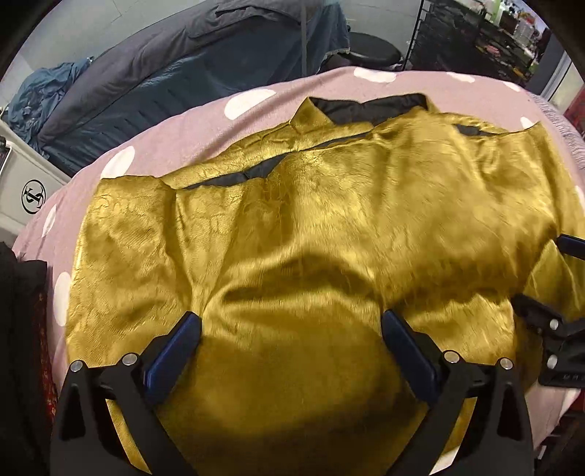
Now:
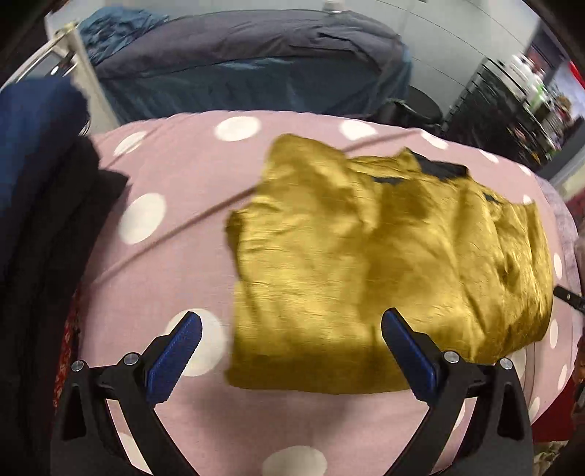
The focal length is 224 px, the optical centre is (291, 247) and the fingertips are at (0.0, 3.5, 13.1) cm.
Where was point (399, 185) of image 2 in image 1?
[274, 173]
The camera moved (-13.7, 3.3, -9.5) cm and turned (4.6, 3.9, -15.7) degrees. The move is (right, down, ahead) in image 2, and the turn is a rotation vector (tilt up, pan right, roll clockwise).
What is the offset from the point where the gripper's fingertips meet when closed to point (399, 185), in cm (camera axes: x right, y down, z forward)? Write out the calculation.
Match in image 1: (274, 173)
Lens distortion: too large to triangulate
Estimated depth ≈ 22.9 cm
Right of the camera ≈ 12.4 cm
Down from the camera ≈ -7.1 cm
Offset = (right, down, depth) - fingertips = (12.4, -7.1, 22.9) - (0.0, 3.5, 13.1) = (12.4, -10.6, 9.8) cm
Would closing now pinch that exact spot? no
